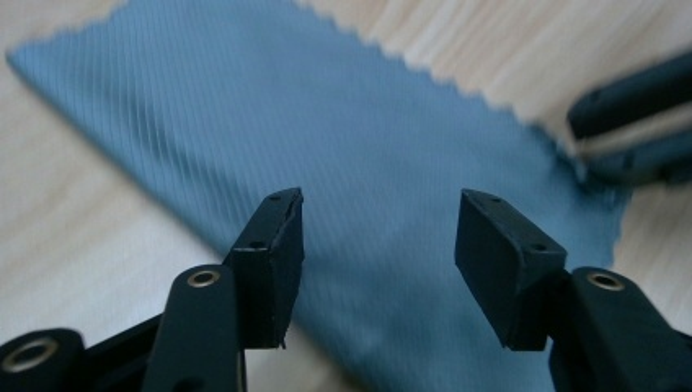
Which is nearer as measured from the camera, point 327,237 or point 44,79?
point 327,237

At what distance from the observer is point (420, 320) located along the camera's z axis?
115 millimetres

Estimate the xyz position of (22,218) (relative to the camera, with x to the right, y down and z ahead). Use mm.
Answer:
(-119, 8, 129)

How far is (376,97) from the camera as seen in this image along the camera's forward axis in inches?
6.16

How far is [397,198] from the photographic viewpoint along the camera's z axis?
0.441 feet

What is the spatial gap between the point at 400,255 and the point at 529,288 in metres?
0.060

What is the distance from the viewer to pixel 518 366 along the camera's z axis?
96 mm

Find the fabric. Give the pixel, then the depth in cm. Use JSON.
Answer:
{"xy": [327, 123], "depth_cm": 14.9}

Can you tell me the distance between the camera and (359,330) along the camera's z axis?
113 millimetres

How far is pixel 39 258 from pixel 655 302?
212 mm

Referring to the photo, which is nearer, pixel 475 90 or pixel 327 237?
pixel 327 237

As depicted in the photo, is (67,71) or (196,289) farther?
(67,71)

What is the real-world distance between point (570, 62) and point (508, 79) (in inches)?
1.35

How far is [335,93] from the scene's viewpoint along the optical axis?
0.157 meters

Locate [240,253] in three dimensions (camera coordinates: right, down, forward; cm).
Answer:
(-2.0, 1.1, 6.9)

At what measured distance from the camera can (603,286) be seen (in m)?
0.061

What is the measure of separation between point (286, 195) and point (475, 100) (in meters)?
0.105

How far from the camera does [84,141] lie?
5.70 inches
